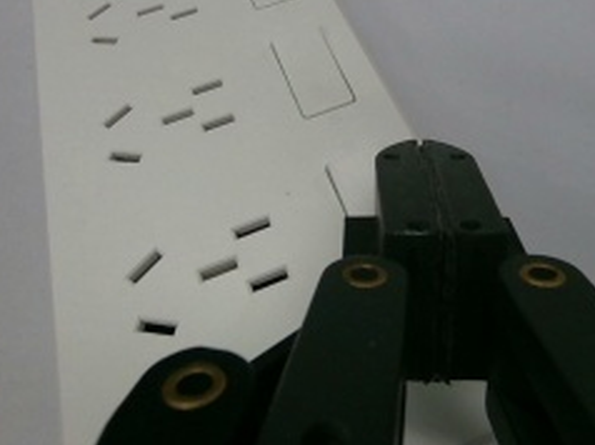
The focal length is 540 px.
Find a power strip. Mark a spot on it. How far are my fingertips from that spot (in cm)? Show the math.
Where the fingertips would meet: pixel (414, 194), depth ≈ 11.2 cm
Power strip: pixel (218, 111), depth ≈ 13.3 cm
Forward = object depth - fingertip depth = 13.3 - 11.2 = 2.1 cm
Right of the fingertips ≈ -4.6 cm
Down from the fingertips ≈ -1.9 cm
Distance = sqrt(forward^2 + right^2 + down^2) = sqrt(2.1^2 + (-4.6)^2 + (-1.9)^2) = 5.4 cm
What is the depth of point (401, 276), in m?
0.07
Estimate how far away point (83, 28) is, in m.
0.15
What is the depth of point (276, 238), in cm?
11.3
